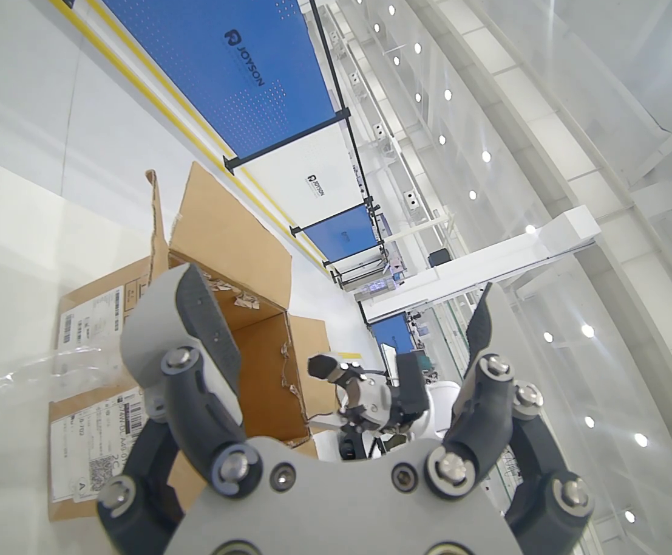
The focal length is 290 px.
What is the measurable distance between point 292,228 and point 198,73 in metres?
2.05

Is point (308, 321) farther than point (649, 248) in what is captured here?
No

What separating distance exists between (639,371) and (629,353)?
0.33m

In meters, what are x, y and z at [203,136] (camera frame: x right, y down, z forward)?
(-1.030, -1.096, 2.222)

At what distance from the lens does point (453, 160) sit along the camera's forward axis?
269.54 inches

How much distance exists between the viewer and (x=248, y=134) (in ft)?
7.71

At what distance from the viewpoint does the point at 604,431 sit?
4906mm

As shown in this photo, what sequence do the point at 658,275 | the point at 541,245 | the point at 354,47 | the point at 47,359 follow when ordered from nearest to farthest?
the point at 47,359 < the point at 658,275 < the point at 541,245 < the point at 354,47

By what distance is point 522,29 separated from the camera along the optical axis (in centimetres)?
477.0

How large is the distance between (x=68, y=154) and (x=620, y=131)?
20.497 ft

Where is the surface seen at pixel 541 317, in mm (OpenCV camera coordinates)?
(4339, 851, 5904)

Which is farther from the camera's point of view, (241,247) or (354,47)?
(354,47)

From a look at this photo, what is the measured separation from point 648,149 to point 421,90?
16.488ft

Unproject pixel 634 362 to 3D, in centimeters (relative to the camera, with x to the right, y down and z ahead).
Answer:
(485.8, 140.1, 429.4)

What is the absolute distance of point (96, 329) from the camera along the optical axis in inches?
12.10

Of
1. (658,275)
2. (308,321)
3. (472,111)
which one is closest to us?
(308,321)

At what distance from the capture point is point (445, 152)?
22.942 feet

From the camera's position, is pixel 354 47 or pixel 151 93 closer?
pixel 151 93

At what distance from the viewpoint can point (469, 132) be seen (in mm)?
6192

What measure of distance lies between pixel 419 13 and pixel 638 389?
29.735 ft

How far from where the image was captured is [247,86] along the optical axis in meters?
1.98

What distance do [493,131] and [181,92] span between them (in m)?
5.93

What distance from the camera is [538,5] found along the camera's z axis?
4308mm
